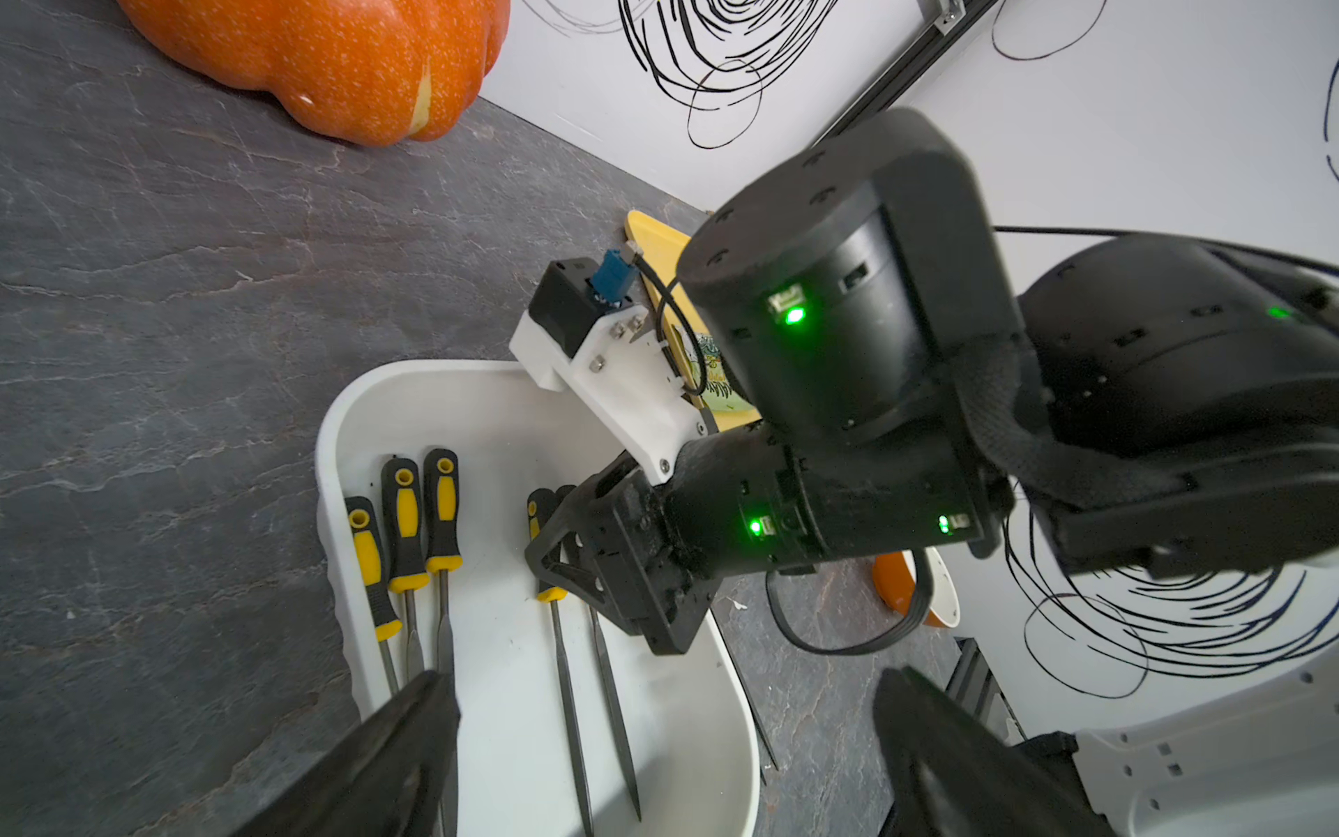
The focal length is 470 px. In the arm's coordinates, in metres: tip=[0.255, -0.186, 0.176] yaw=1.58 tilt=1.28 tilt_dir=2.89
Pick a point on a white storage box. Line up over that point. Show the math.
White storage box: pixel (527, 440)
Going straight down, the gripper lands at: (394, 771)
Gap right in the picture ≈ 0.020 m
Gap up in the picture ≈ 0.168 m
Picture right, in the arm's axes = (cos(yaw), sin(yaw)) = (cos(1.58), sin(1.58)) = (-0.009, 1.000)
Picture up, in the arm's axes = (-sin(yaw), cos(yaw)) = (-1.000, -0.009)
Move = gap right · picture right + gap up · picture up = 0.020 · (-0.009, 1.000) + 0.168 · (-1.000, -0.009) = (-0.168, 0.018) m
New position = tip + move = (0.255, -0.186) + (-0.168, 0.018) = (0.087, -0.168) m
Length of the move = √((-0.168)² + 0.018²) = 0.169 m
Lined up before moving (within 0.02 m)? 0.169 ≥ 0.02, so no
